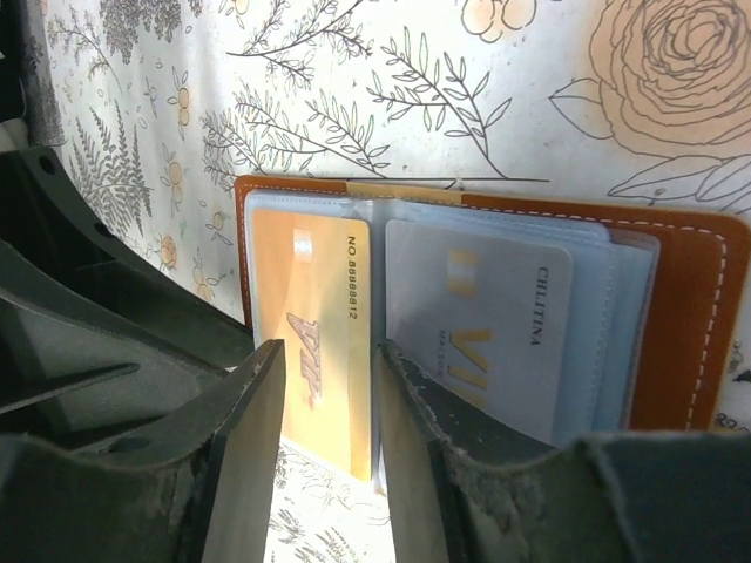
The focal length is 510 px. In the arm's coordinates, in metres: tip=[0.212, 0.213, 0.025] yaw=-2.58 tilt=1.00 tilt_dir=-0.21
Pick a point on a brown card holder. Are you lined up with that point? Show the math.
Brown card holder: at (709, 241)
Spot straight below the gripper: (351, 342)
Error right in the picture ~ 0.084 m
Error up in the picture ~ 0.039 m
Picture right, in the arm's axes = (cos(yaw), sin(yaw)) = (cos(-2.58), sin(-2.58)) = (-0.846, -0.533)
Picture up, in the arm's axes = (-sin(yaw), cos(yaw)) = (0.533, -0.846)
Move = error right * picture right + error up * picture up = 0.084 * (-0.846, -0.533) + 0.039 * (0.533, -0.846) = (-0.050, -0.078) m
Target = tip + move = (0.212, 0.213) + (-0.050, -0.078) = (0.162, 0.135) m
Length of the move = sqrt((-0.050)**2 + (-0.078)**2) = 0.093 m
Lined up (within 0.02 m)? 0.093 >= 0.02, so no
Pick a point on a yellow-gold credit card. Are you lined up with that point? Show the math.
Yellow-gold credit card: at (311, 292)
Spot straight below the gripper: (351, 342)
Error right in the picture ~ -0.017 m
Error up in the picture ~ 0.013 m
Picture right, in the arm's axes = (cos(yaw), sin(yaw)) = (cos(-2.58), sin(-2.58)) = (-0.846, -0.533)
Picture up, in the arm's axes = (-sin(yaw), cos(yaw)) = (0.533, -0.846)
Move = error right * picture right + error up * picture up = -0.017 * (-0.846, -0.533) + 0.013 * (0.533, -0.846) = (0.021, -0.002) m
Target = tip + move = (0.212, 0.213) + (0.021, -0.002) = (0.233, 0.211) m
Length of the move = sqrt(0.021**2 + (-0.002)**2) = 0.021 m
Lined up (within 0.02 m)? 0.021 >= 0.02, so no
